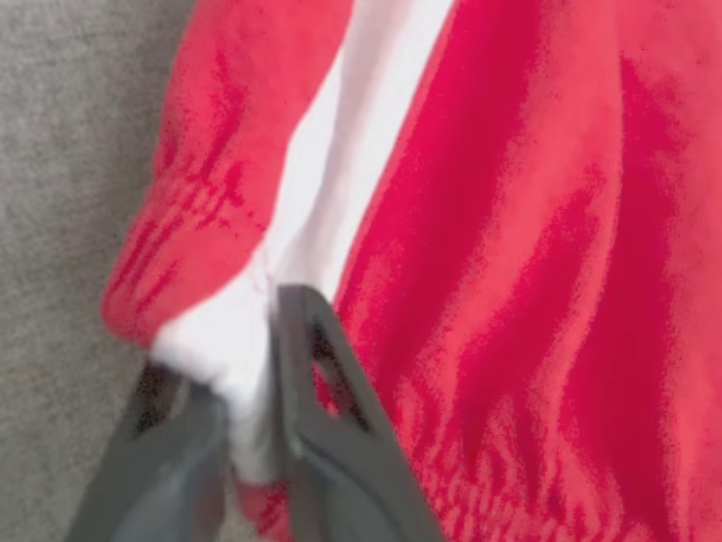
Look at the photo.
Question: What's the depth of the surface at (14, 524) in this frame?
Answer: 10 cm

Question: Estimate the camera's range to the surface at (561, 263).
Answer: 15 cm

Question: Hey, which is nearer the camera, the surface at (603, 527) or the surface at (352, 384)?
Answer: the surface at (352, 384)

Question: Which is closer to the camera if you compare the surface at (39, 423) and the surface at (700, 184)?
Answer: the surface at (39, 423)

